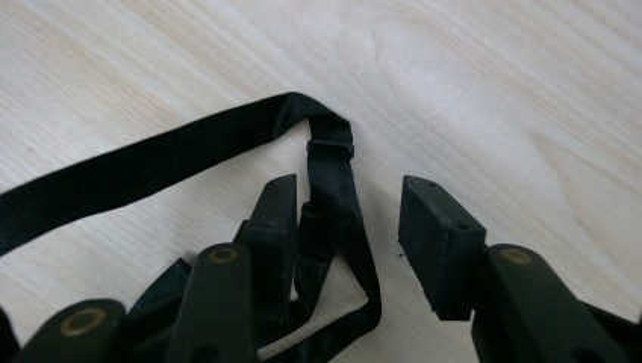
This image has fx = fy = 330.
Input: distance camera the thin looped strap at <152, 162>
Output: 11.1 cm.
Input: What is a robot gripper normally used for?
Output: It is used for grasping and holding objects.
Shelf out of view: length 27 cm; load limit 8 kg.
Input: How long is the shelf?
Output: 27 cm
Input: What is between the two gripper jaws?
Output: A black fabric strap
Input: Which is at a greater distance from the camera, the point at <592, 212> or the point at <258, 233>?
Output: The point at <592, 212>.
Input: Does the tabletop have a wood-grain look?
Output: Yes, it does
